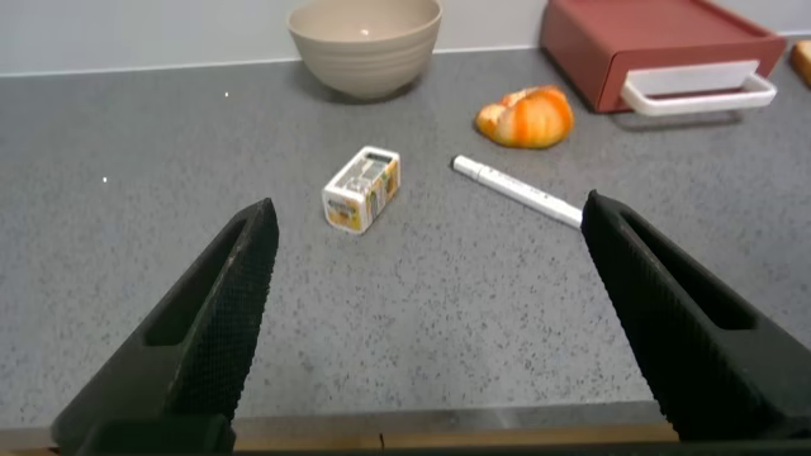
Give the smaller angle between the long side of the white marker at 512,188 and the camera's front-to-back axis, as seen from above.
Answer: Approx. 46°.
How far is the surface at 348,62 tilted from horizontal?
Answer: Approx. 76°.
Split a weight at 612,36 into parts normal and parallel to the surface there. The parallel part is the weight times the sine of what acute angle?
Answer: Approx. 2°.
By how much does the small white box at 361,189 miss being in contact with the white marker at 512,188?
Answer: Approx. 62mm.
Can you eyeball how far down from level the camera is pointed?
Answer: Approx. 45°.
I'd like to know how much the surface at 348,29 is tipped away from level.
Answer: Approx. 55°.
